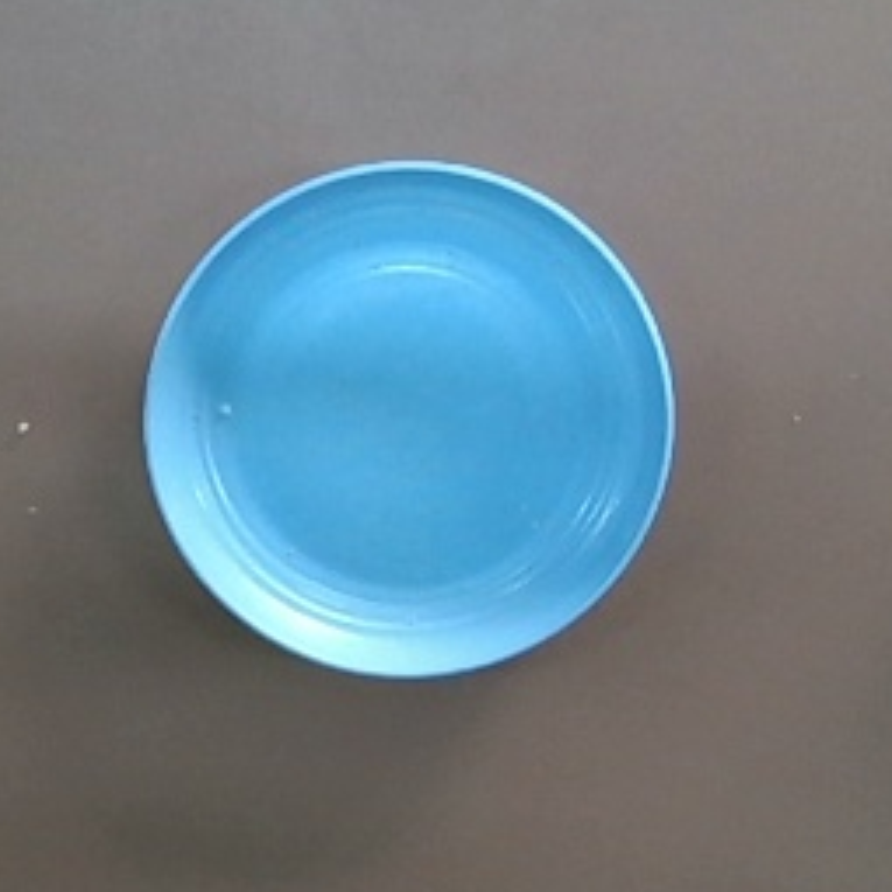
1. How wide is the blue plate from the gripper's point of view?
approximately 19.8 cm
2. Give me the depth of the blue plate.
approximately 52.5 cm
